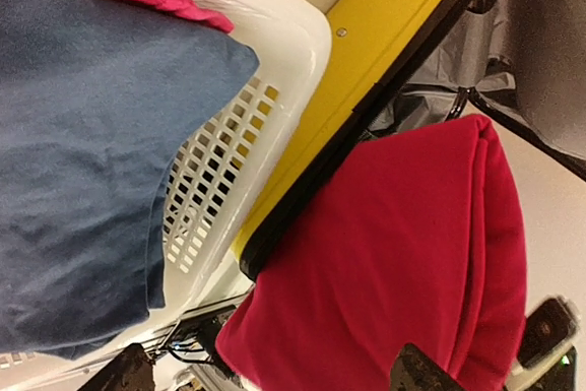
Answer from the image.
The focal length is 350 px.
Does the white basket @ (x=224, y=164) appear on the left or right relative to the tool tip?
left
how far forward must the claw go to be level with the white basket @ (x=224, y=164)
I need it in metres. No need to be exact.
0.15 m
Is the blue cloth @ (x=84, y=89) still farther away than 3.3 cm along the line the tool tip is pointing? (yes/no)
yes
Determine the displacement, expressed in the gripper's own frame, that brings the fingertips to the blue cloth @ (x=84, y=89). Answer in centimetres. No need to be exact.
7 cm left, 7 cm up, 5 cm forward
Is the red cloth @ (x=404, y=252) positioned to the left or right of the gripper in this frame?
right
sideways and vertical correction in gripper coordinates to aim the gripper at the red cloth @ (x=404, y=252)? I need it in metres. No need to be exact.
0.08 m right, 0.04 m down
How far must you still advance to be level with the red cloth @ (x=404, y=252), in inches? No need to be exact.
4 in
